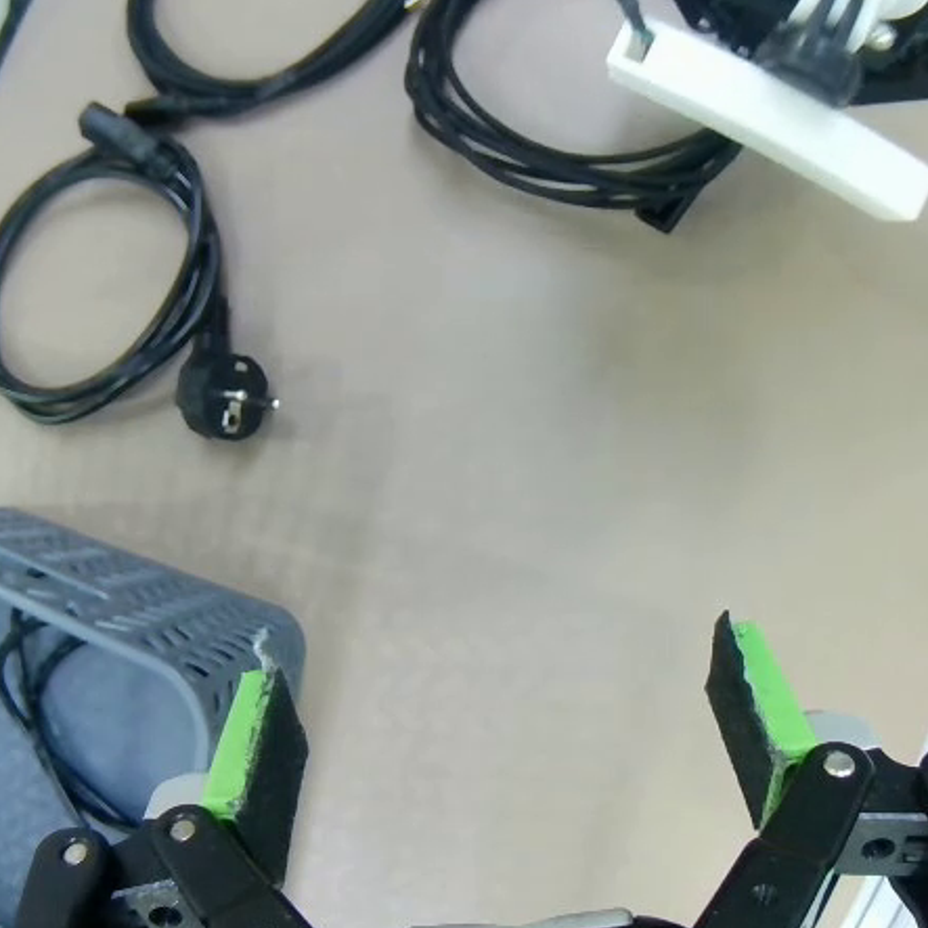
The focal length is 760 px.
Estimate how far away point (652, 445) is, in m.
0.325
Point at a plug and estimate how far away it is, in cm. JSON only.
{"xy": [223, 396], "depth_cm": 30.2}
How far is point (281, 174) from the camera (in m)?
0.330
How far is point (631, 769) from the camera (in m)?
0.330
